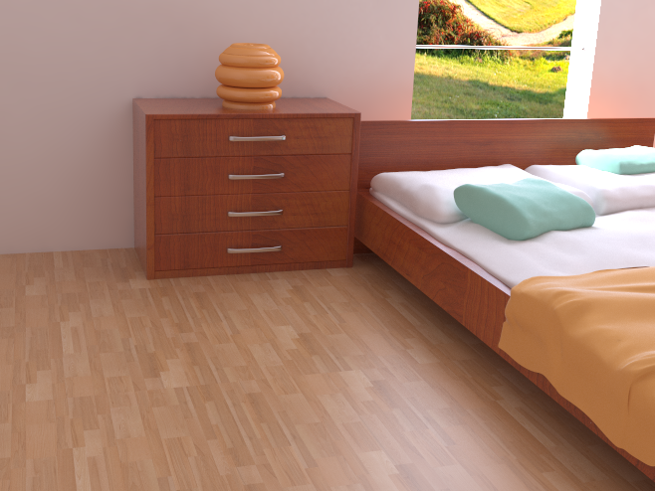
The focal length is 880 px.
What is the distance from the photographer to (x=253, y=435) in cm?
222

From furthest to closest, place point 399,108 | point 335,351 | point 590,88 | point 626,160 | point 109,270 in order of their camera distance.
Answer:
1. point 590,88
2. point 399,108
3. point 626,160
4. point 109,270
5. point 335,351

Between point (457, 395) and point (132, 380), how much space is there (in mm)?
908

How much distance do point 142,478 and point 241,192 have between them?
1.48 metres

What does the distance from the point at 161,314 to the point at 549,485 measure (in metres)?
1.42

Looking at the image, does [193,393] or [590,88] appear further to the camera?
[590,88]

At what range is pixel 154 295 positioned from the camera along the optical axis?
312 cm

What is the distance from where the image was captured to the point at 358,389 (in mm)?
2493

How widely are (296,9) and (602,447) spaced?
213 centimetres

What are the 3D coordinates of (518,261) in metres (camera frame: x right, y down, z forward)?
(0.57, 0.05, 2.65)

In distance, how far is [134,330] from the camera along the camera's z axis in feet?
9.22

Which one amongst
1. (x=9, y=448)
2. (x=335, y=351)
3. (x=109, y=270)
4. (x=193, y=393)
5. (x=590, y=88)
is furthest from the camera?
(x=590, y=88)

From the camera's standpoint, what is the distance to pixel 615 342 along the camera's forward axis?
2098mm

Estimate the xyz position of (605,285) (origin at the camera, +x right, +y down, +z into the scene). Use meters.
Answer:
(0.75, 0.11, 2.42)

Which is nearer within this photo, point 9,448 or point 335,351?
point 9,448

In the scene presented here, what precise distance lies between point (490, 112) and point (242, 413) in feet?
14.4

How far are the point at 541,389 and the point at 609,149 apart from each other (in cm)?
170

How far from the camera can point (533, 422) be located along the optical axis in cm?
236

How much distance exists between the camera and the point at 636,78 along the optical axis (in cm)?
417

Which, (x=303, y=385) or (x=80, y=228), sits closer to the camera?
(x=303, y=385)

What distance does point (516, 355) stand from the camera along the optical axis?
2.43 m

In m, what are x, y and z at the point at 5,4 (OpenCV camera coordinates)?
(-1.19, -0.89, 3.21)

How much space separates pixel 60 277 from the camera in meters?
3.25
